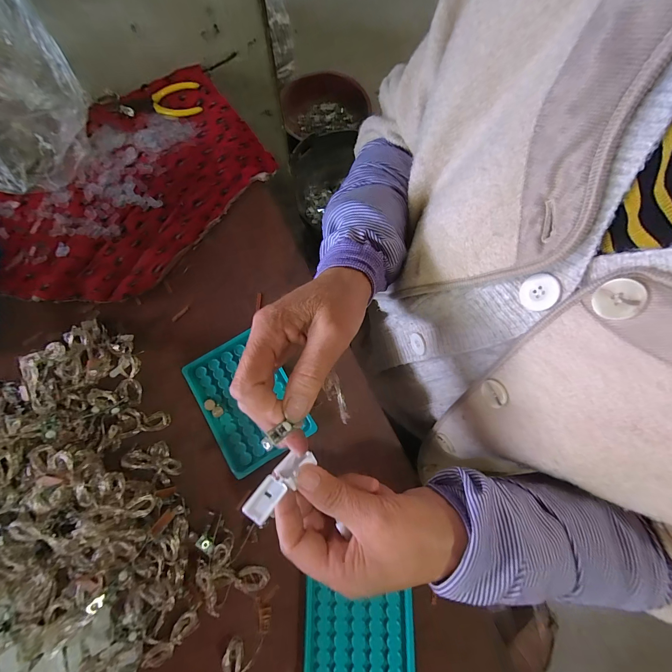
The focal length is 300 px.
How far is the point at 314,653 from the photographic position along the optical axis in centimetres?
27.2

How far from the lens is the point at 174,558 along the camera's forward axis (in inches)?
11.18

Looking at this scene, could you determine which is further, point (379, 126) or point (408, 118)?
point (379, 126)

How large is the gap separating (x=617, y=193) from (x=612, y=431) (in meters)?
0.14

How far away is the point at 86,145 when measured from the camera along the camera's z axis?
0.39 meters

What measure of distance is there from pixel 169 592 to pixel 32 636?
11.7cm

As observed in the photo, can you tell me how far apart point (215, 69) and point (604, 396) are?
2.018ft

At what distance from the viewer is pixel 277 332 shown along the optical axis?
19.4 cm

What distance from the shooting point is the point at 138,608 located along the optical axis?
260mm

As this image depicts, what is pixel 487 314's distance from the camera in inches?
9.31

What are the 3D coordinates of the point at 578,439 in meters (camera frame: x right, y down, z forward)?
(0.158, 0.067, 0.196)

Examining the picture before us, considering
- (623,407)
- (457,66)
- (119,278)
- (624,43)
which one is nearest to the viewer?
(624,43)

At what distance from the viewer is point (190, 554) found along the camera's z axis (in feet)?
0.97

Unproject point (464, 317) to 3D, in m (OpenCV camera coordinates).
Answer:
(0.108, -0.016, 0.254)

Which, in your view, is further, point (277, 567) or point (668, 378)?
point (277, 567)

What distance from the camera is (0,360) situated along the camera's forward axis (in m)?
0.34

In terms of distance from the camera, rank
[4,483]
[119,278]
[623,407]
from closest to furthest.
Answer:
1. [623,407]
2. [4,483]
3. [119,278]

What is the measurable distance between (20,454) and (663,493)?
0.49m

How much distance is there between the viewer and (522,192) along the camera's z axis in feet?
0.62

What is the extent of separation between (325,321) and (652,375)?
180 millimetres

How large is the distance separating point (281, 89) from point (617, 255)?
161.2 centimetres

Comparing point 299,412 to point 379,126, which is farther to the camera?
point 379,126

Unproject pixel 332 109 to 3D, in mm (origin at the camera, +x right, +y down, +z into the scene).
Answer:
(-18, -1018, 1356)
